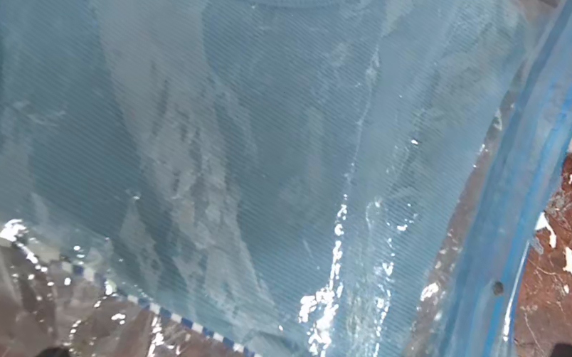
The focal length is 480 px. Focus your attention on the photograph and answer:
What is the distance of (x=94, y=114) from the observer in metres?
0.185

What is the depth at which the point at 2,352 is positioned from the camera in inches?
8.18

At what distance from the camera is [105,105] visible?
18.4cm

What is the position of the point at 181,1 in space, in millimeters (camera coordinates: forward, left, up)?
(179, 40, 65)

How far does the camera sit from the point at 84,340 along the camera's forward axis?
0.688ft

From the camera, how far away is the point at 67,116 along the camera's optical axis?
0.185m

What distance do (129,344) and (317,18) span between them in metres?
0.146

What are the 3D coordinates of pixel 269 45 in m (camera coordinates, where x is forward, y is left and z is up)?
(0.182, 0.006, 0.049)

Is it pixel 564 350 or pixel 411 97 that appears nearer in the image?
pixel 564 350

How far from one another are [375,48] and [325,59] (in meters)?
0.022

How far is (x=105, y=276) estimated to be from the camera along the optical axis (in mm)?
206

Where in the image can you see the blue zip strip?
(535,158)

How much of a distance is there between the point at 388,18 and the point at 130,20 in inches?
4.03

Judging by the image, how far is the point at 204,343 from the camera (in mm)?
212

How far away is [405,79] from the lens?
196 millimetres
